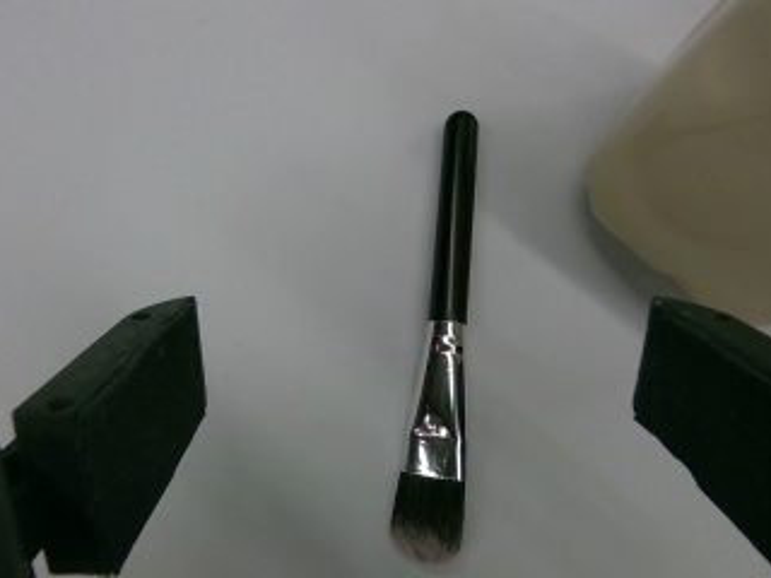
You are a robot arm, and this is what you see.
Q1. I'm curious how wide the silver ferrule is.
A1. Approximately 1.4 cm.

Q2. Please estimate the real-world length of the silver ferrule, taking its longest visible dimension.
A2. I'd put the silver ferrule at 4.5 cm.

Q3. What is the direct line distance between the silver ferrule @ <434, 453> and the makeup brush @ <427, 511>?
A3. Around 1.6 cm, point to point.

